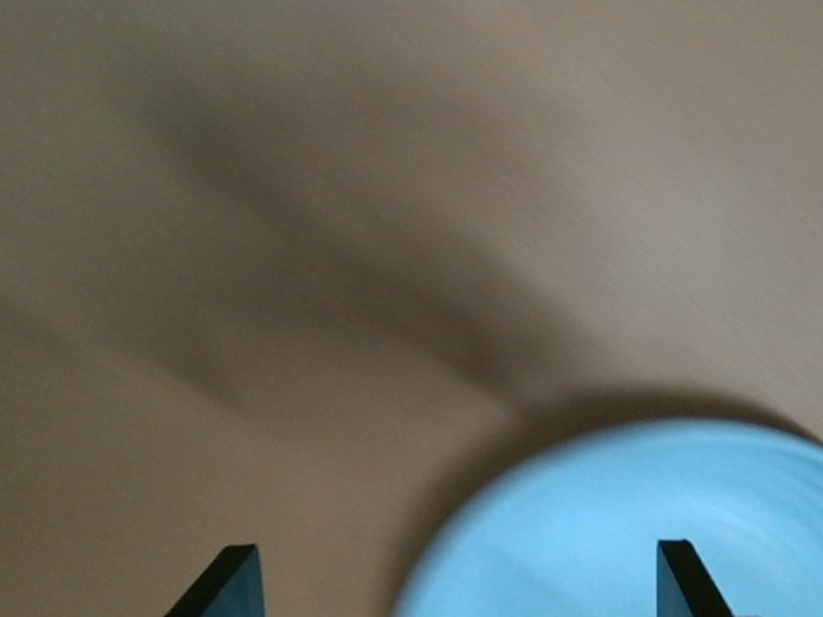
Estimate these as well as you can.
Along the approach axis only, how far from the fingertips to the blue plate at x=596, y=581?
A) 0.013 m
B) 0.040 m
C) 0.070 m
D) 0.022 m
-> C
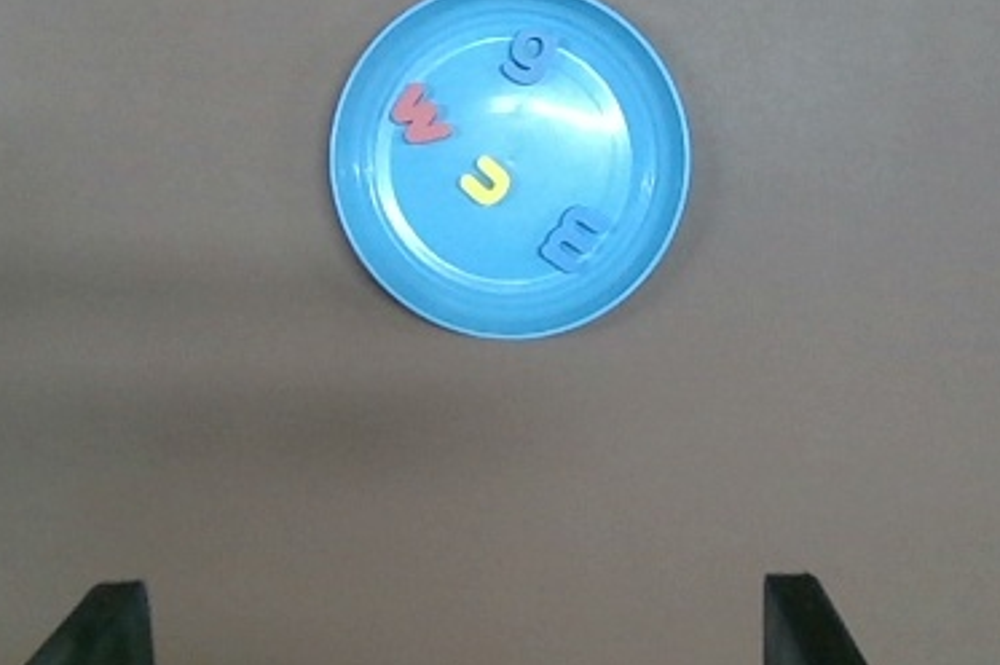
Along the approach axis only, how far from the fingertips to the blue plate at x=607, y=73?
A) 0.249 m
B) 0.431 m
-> B
